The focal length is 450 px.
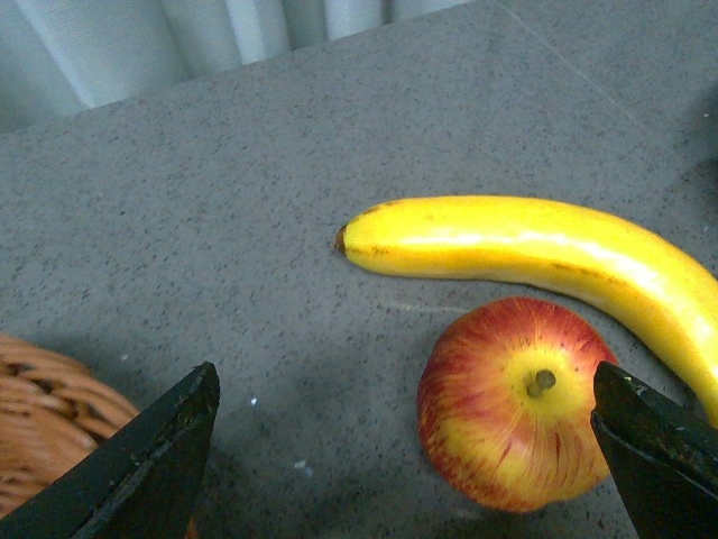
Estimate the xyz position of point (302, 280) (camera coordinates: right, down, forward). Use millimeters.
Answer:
(-30, 2, 236)

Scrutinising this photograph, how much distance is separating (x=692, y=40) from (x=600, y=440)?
0.38 meters

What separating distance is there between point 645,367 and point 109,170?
324 mm

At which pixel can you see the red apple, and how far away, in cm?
[516, 407], 13.3 cm

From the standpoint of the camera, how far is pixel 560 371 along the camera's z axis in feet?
0.46

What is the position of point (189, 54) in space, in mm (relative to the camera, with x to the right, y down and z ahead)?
(-134, -175, 352)

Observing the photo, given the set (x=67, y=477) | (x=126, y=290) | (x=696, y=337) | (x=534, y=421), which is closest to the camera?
(x=67, y=477)

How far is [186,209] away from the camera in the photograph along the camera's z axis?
0.27 meters

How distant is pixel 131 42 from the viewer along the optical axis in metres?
0.32

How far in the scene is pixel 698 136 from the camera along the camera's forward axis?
0.28 metres

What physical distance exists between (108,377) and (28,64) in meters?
0.24

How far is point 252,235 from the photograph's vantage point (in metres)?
0.25

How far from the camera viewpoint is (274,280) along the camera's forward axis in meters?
0.24

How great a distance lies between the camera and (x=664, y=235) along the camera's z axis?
0.792 ft

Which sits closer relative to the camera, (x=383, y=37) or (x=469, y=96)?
(x=469, y=96)

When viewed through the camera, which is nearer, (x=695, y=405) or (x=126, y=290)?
(x=695, y=405)

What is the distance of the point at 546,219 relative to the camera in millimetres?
204

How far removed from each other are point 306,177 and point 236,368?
12.5 centimetres
